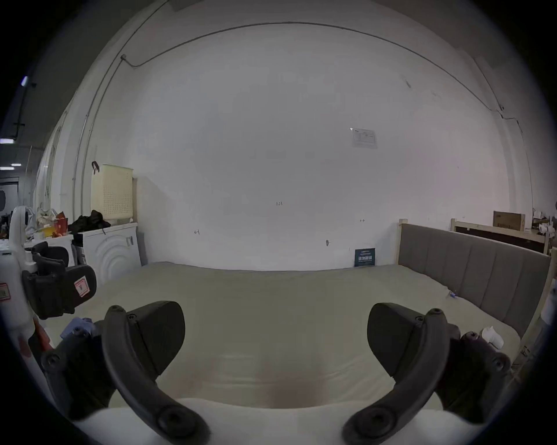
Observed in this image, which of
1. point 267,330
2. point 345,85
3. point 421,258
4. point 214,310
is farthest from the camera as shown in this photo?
point 345,85

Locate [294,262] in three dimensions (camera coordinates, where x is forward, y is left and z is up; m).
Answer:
(1.155, -0.110, -0.287)

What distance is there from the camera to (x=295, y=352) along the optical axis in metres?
0.395

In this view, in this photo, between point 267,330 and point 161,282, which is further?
point 161,282

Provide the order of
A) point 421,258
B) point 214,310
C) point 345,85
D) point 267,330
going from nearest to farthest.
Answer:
1. point 267,330
2. point 214,310
3. point 421,258
4. point 345,85

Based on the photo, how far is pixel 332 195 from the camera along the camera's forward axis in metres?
1.109

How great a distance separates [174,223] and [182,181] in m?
0.346

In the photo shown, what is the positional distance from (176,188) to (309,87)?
1.353 metres

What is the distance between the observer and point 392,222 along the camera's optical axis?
110.5 cm

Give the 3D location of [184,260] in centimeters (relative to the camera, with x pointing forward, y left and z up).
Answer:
(118.8, 76.7, -31.1)

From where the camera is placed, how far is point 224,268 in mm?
1176

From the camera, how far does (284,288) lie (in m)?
0.841

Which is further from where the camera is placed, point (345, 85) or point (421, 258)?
point (345, 85)

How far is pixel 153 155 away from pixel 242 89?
3.145 ft

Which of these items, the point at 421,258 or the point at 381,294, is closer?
the point at 381,294

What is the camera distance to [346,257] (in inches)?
44.91

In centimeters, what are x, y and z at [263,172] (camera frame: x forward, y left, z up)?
(110.9, 10.7, 34.8)

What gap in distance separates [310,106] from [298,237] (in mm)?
1002

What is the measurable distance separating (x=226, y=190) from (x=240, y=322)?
2.874 feet

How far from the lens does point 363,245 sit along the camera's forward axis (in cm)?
112.9

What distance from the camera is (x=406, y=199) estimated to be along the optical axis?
3.555 ft

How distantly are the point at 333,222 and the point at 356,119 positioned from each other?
84.6 cm

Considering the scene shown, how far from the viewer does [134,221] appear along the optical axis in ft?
3.785
